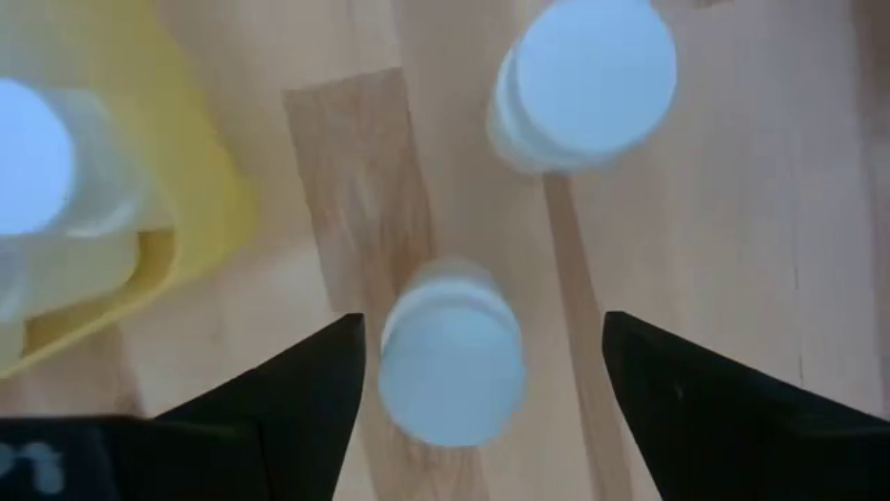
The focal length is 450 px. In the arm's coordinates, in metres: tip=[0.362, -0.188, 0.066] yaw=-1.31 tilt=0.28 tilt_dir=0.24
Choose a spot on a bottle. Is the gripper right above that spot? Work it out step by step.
Bottle: at (452, 369)
Spot straight below the gripper: (489, 332)
Gap right in the image ≈ -0.009 m
Gap up in the image ≈ -0.009 m
Image right, in the arm's axes = (cos(yaw), sin(yaw)) = (cos(-1.31), sin(-1.31)) = (0.258, -0.966)
Image up, in the arm's axes = (-sin(yaw), cos(yaw)) = (0.966, 0.258)
Move = gap right × image right + gap up × image up = -0.009 × (0.258, -0.966) + (-0.009) × (0.966, 0.258) = (-0.011, 0.006) m
Target = tip + move = (0.362, -0.188) + (-0.011, 0.006) = (0.351, -0.182) m
Length of the move = √((-0.011)² + 0.006²) = 0.013 m
Lined up (within 0.02 m)? 0.013 < 0.02, so yes
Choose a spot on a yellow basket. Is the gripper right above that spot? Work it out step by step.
Yellow basket: at (50, 57)
Spot straight below the gripper: (489, 332)
Gap right in the image ≈ -0.159 m
Gap up in the image ≈ 0.090 m
Image right, in the arm's axes = (cos(yaw), sin(yaw)) = (cos(-1.31), sin(-1.31)) = (0.258, -0.966)
Image up, in the arm's axes = (-sin(yaw), cos(yaw)) = (0.966, 0.258)
Move = gap right × image right + gap up × image up = -0.159 × (0.258, -0.966) + 0.090 × (0.966, 0.258) = (0.046, 0.177) m
Target = tip + move = (0.362, -0.188) + (0.046, 0.177) = (0.408, -0.011) m
Length of the move = √(0.046² + 0.177²) = 0.183 m
Lined up (within 0.02 m)? 0.183 ≥ 0.02, so no
